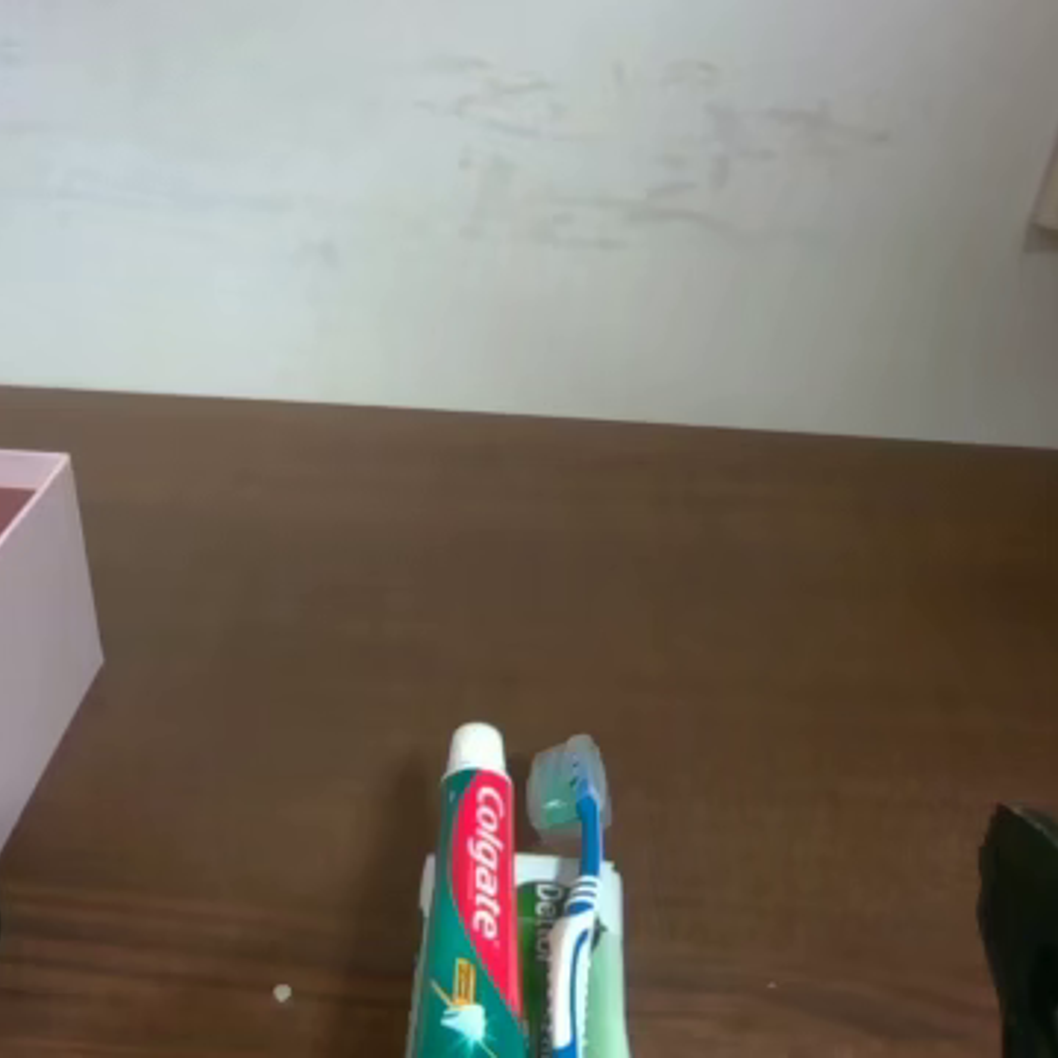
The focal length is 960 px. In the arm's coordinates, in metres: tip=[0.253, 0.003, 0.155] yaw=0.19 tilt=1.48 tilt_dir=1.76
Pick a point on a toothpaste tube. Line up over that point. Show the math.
Toothpaste tube: at (468, 988)
Spot straight below the gripper: below the picture
Error right in the picture ≈ 0.011 m
Error up in the picture ≈ 0.071 m
Picture right, in the arm's axes = (cos(yaw), sin(yaw)) = (cos(0.19), sin(0.19)) = (0.982, 0.189)
Picture up, in the arm's axes = (-sin(yaw), cos(yaw)) = (-0.189, 0.982)
Move = error right * picture right + error up * picture up = 0.011 * (0.982, 0.189) + 0.071 * (-0.189, 0.982) = (-0.003, 0.072) m
Target = tip + move = (0.253, 0.003) + (-0.003, 0.072) = (0.250, 0.075) m
Distance to move = sqrt((-0.003)^2 + 0.072^2) = 0.072 m
Already lined up (within 0.02 m)? 0.072 >= 0.02, so no
